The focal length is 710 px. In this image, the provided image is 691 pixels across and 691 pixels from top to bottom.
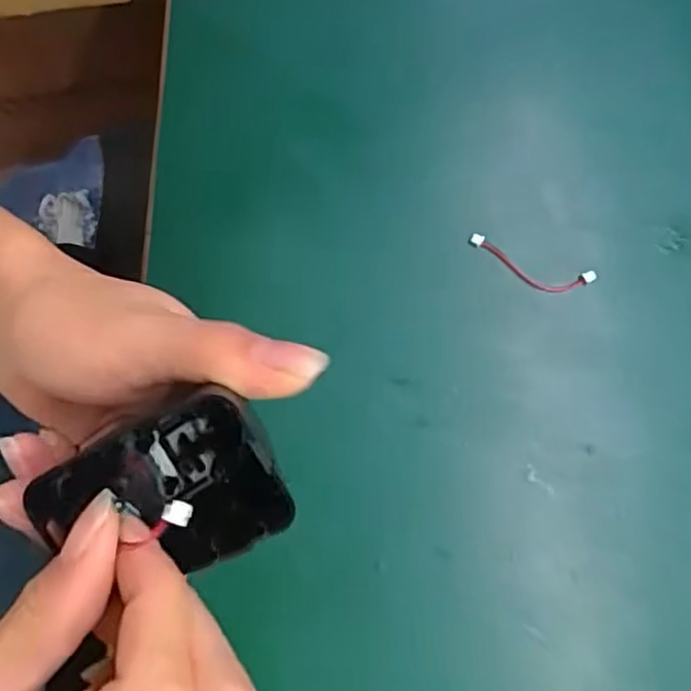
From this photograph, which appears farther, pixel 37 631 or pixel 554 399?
pixel 554 399

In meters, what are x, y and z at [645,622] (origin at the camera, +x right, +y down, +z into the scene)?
(0.106, 0.096, 0.301)

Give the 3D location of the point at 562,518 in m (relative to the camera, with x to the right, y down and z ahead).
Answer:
(0.080, 0.061, 0.301)

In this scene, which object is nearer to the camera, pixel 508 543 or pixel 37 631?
pixel 37 631

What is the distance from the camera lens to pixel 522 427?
306 millimetres

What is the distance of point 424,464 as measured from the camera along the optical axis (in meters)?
0.300

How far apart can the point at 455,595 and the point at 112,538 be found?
148 millimetres

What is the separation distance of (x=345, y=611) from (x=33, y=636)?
5.07 inches

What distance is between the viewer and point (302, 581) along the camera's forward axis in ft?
0.943

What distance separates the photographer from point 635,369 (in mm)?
311

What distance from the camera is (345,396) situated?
0.300 m

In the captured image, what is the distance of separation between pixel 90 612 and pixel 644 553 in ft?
0.682

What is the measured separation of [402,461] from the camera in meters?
0.299

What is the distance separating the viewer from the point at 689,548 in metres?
0.307

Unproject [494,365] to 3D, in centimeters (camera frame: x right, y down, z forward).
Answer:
(5.9, 0.4, 30.7)

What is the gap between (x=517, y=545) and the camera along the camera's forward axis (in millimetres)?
299

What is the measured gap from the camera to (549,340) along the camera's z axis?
30.9cm

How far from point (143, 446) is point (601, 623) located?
0.604ft

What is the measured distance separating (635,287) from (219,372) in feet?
0.637

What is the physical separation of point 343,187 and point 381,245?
3.1 centimetres
